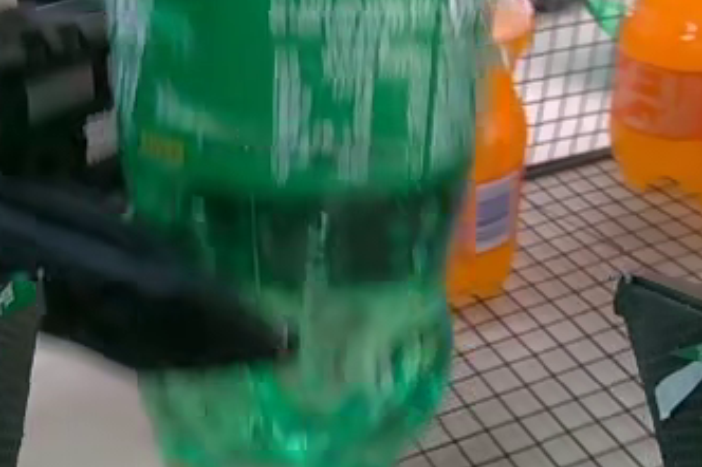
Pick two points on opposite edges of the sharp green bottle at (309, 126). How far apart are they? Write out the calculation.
Physical size ≈ 5.8 cm
Edge pixels: (119, 126), (474, 126)
Apparent size = 474 - 119 = 355 px
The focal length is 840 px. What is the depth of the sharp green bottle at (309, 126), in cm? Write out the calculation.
Depth = focal length × physical size / apparent size = 840 × 5.8 / 355 = 13.7 cm
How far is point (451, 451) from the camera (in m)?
0.282
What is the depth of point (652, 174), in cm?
39.2
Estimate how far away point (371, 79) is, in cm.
12.0
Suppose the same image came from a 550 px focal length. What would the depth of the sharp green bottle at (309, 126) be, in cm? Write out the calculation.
Depth = focal length × physical size / apparent size = 550 × 5.8 / 355 = 9.0 cm
